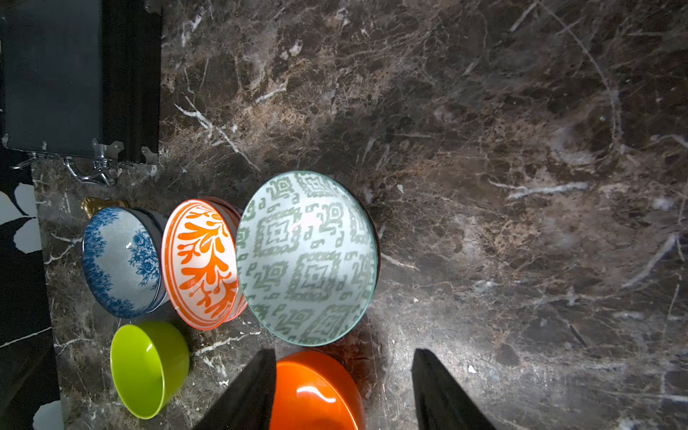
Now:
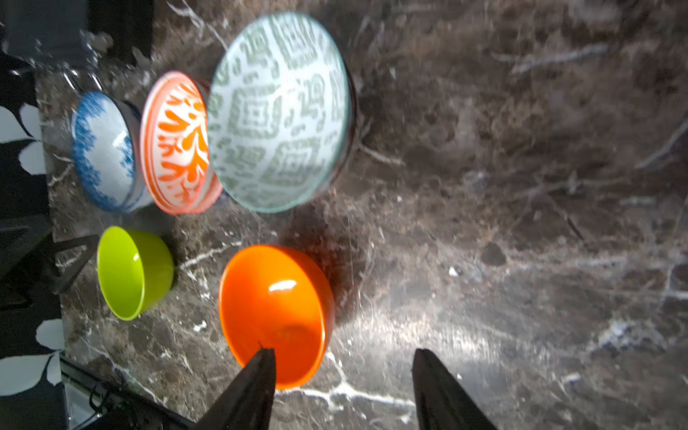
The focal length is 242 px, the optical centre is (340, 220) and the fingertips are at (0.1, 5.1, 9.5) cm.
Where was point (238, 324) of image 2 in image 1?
out of view
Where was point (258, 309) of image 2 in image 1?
[288, 409]
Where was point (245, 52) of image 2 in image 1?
[270, 192]
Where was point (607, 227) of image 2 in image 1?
[605, 336]
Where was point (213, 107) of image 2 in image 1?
[241, 239]
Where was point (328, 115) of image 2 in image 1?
[346, 235]
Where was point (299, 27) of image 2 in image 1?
[323, 182]
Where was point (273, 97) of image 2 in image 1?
[293, 217]
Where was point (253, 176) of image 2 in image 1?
[279, 295]
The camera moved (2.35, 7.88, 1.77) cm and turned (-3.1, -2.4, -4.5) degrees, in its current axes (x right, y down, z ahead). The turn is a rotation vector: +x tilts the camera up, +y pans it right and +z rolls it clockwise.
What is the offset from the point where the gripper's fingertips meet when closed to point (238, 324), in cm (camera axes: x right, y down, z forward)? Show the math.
In image 1: out of view, so can't triangulate
Depth ≈ 22.7 cm
Right of the camera ≈ -9.6 cm
Down from the camera ≈ 9.0 cm
From the fingertips = (right, down, depth) − fingertips = (-9.6, 9.0, 22.7) − (0.1, 5.1, 9.5) = (-9.7, 3.9, 13.2) cm
Between the fingers? no
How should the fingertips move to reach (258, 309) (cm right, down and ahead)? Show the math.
In image 1: (288, 409)
Lens distortion: small, but non-square pixels can throw off triangulation
Depth ≈ 23.9 cm
Right of the camera ≈ -8.1 cm
Down from the camera ≈ 8.2 cm
From the fingertips = (right, down, depth) − fingertips = (-8.1, 8.2, 23.9) − (0.1, 5.1, 9.5) = (-8.2, 3.1, 14.4) cm
Between the fingers? no
